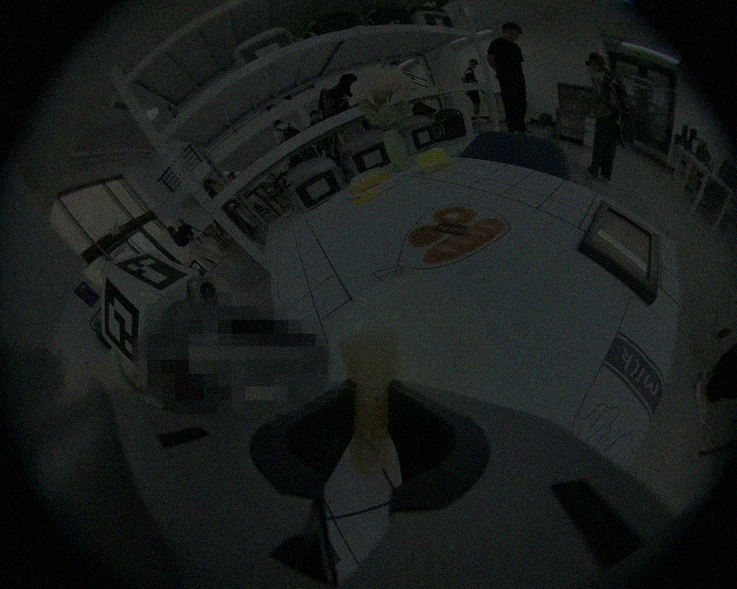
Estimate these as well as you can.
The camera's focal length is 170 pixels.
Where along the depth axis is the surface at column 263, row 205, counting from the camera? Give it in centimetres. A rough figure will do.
337 centimetres

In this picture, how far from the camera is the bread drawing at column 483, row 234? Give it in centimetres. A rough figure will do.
20 centimetres

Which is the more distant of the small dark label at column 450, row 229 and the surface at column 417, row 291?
The small dark label at column 450, row 229

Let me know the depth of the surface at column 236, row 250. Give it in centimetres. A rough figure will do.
336 centimetres

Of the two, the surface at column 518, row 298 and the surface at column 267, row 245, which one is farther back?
The surface at column 267, row 245

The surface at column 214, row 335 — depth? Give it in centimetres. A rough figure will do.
11 centimetres

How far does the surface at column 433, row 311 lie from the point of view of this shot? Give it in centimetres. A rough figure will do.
17 centimetres

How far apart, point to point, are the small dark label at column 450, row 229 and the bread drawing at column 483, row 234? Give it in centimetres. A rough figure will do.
5 centimetres

